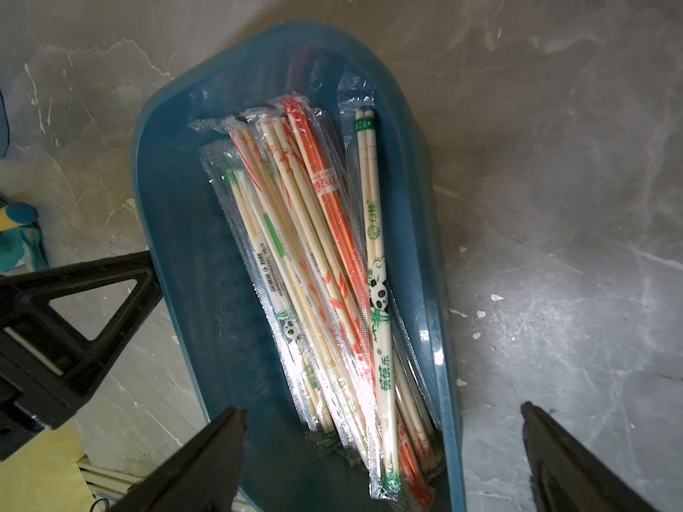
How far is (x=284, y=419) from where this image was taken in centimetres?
23.3

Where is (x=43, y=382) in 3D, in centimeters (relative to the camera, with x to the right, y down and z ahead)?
(-12.3, 4.9, 13.4)

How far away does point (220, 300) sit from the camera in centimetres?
20.8

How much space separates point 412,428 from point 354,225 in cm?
11.6

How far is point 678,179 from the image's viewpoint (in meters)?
0.10

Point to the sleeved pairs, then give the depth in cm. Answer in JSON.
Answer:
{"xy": [312, 221], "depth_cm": 17.1}

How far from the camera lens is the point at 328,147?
0.16m

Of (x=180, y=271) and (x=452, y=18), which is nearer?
(x=452, y=18)

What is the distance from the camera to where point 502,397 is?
16.4 centimetres

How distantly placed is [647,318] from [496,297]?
6.6 centimetres

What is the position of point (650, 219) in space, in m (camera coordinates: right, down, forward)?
(0.136, -0.015, 0.112)

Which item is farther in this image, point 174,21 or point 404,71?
point 174,21

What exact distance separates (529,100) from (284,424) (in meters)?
0.26

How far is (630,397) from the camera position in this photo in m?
0.13

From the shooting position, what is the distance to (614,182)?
0.379 ft

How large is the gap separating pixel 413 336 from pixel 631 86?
0.491 feet

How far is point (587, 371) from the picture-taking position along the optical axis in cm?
13.7
